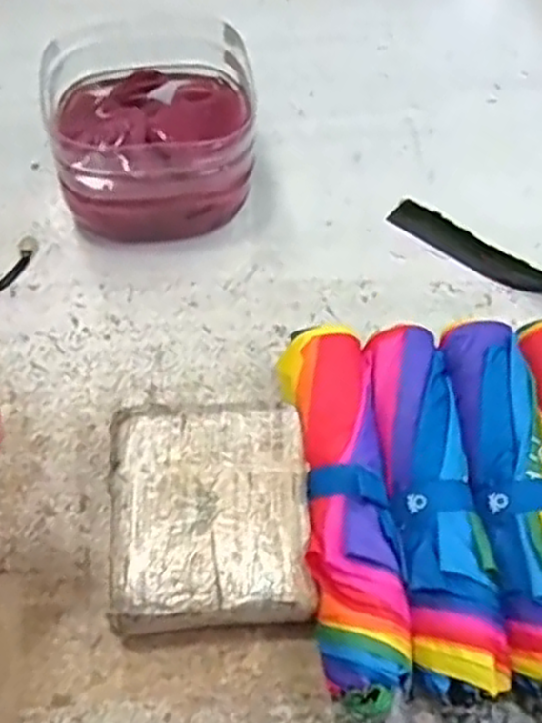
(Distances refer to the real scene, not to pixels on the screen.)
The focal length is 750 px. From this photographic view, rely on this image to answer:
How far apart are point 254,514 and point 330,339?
5.21 inches

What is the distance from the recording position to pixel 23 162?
0.643 metres

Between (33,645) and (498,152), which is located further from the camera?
(498,152)

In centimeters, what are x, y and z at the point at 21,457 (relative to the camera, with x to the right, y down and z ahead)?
(-17.3, 6.7, 50.7)

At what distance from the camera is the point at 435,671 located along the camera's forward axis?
0.406 meters

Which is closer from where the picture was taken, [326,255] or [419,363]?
[419,363]

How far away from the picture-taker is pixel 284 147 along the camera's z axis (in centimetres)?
65.6

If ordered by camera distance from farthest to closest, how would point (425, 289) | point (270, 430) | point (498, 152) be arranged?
point (498, 152) > point (425, 289) > point (270, 430)

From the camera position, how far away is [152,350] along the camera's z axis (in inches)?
21.81

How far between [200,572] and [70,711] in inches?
4.57

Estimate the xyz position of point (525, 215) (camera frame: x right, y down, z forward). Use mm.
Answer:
(209, -119, 633)

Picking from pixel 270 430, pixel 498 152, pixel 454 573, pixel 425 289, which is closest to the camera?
pixel 454 573

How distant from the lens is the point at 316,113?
68.0 centimetres

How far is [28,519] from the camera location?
1.587ft

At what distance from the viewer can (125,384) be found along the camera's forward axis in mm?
539

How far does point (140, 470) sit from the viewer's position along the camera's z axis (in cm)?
45.8

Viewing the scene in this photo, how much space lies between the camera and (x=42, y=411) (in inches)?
20.70

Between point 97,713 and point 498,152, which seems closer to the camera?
point 97,713

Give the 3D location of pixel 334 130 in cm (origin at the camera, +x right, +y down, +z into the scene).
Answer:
(5.6, -20.3, 67.2)

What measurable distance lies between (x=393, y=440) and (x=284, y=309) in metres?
0.155

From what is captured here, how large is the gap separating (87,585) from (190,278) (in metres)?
0.247

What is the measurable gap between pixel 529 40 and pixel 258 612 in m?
0.618

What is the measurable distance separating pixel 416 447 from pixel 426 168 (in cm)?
28.7
